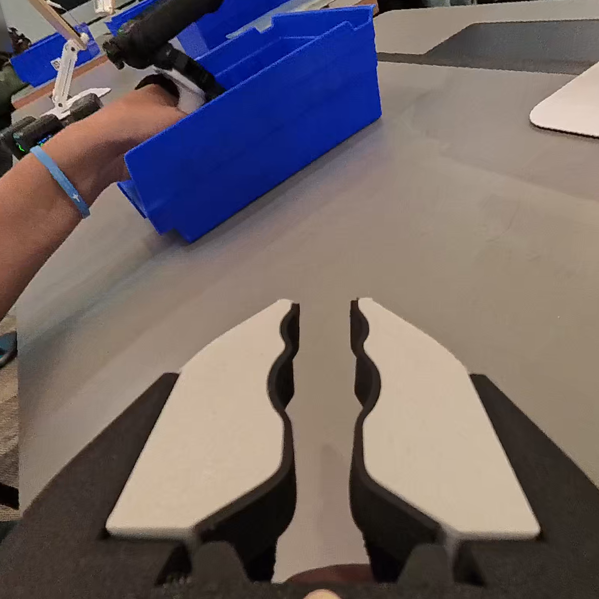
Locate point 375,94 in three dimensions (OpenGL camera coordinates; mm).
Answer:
(86, 219, -467)

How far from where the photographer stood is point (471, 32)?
575 millimetres

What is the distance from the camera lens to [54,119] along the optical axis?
790mm

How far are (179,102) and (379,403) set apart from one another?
1.490 ft

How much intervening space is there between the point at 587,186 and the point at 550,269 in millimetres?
87

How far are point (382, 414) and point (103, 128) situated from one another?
411mm

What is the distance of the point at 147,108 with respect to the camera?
420mm

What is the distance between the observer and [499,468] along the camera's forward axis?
68 millimetres

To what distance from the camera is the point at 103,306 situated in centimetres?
41.3

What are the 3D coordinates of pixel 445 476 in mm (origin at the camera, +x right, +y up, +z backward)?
(25, -31, -67)

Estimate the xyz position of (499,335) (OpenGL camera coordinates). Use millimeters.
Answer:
(114, -22, -223)

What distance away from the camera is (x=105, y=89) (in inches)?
46.71

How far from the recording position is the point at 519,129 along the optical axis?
0.36m

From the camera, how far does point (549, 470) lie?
66mm

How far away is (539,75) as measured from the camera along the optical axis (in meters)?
0.42
